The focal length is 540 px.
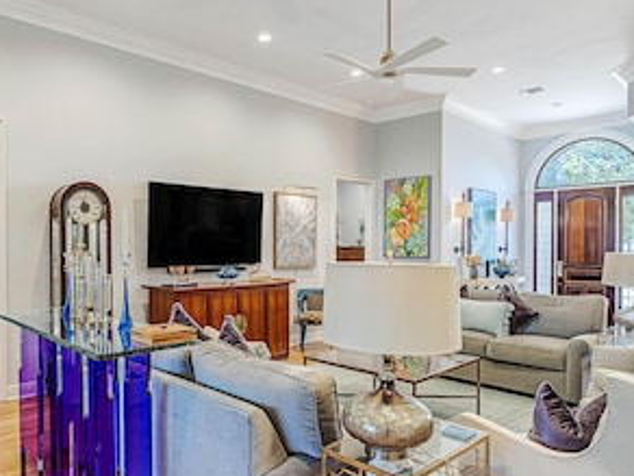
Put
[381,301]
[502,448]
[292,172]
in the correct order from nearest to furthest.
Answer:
[381,301] < [502,448] < [292,172]

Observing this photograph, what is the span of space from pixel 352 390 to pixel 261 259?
213 cm

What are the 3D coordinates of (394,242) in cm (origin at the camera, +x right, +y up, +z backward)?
(103, -8, -777)

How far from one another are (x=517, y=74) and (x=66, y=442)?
5.97 metres

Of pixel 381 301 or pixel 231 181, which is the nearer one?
pixel 381 301

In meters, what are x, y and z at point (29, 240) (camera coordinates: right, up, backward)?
(-2.39, -0.03, -4.23)

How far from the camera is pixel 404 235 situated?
7638 mm

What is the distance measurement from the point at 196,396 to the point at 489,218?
718 centimetres

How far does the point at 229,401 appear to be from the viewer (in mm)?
2002

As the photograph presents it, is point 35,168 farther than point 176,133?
No

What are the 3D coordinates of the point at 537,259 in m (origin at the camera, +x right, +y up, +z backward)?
(3.56, -0.38, -9.27)

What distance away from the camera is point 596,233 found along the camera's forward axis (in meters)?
8.66

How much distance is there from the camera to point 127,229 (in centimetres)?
489

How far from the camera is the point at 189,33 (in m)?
4.93

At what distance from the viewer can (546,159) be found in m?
9.12

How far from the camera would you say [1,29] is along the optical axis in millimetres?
4096

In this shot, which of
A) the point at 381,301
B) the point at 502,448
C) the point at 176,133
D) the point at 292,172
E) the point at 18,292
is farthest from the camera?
the point at 292,172

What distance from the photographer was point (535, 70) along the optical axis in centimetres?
626

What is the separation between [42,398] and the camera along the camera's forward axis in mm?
2520

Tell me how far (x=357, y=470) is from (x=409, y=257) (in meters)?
5.81

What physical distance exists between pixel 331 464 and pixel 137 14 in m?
3.99

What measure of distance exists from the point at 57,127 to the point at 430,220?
477 cm

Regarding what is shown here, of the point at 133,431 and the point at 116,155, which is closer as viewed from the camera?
the point at 133,431
